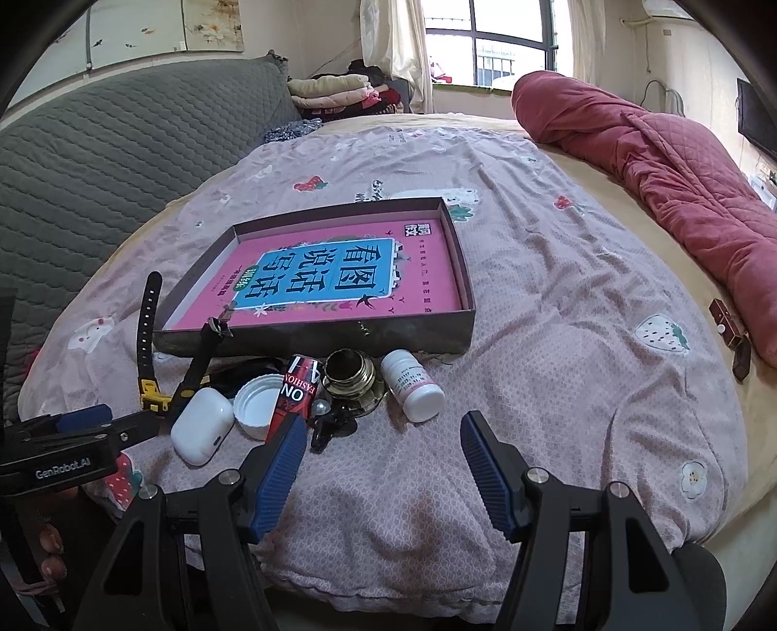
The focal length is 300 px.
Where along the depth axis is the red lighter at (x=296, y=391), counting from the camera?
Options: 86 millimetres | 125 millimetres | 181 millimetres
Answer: 181 millimetres
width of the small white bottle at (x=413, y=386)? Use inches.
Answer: 1.0 inches
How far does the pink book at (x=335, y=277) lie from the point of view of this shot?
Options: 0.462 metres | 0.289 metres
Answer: 0.289 metres
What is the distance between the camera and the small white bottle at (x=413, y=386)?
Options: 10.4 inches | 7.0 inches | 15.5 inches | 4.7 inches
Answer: 7.0 inches
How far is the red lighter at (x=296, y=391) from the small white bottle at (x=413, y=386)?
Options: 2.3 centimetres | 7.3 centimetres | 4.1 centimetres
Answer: 7.3 centimetres
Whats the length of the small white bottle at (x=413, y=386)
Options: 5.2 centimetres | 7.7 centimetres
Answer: 5.2 centimetres
